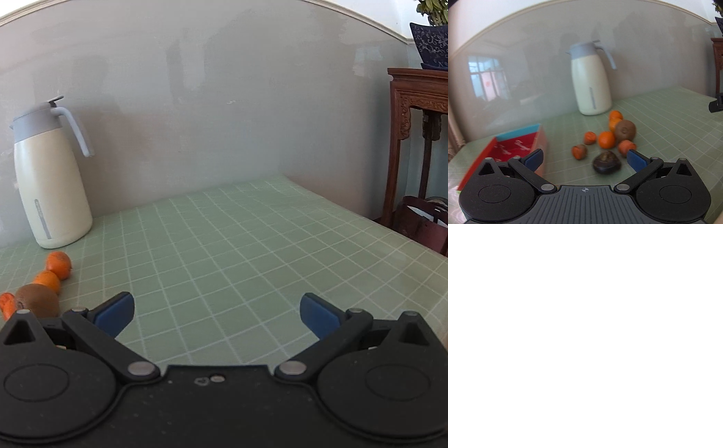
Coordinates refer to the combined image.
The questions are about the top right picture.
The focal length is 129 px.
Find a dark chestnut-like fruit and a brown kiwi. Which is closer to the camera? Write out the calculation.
Dark chestnut-like fruit: at (606, 162), depth ~ 19.6 cm
Brown kiwi: at (625, 130), depth ~ 23.8 cm
Compare the depths: 19.6 < 23.8
Closer to the camera: dark chestnut-like fruit
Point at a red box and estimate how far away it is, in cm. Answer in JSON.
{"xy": [505, 148], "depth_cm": 34.0}
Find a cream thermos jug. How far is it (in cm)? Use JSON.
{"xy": [591, 83], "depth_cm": 42.0}
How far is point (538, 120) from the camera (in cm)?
56.8
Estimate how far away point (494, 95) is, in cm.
50.0
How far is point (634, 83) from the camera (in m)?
0.565
